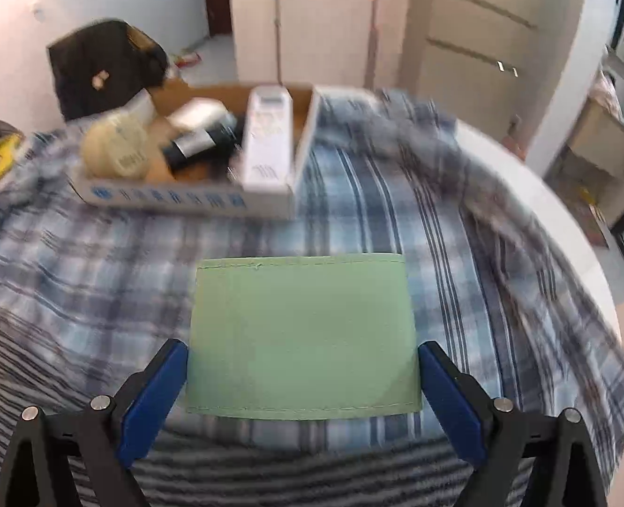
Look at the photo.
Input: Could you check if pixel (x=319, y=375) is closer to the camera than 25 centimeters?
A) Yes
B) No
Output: A
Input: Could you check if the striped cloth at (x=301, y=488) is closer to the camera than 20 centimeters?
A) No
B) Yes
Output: B
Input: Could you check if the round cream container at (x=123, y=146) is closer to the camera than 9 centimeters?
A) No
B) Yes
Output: A
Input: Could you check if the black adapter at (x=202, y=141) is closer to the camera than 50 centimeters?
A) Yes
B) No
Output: A
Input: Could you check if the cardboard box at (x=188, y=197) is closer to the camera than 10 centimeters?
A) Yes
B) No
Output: B
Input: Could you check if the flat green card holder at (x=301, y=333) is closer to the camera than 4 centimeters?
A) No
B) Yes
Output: A
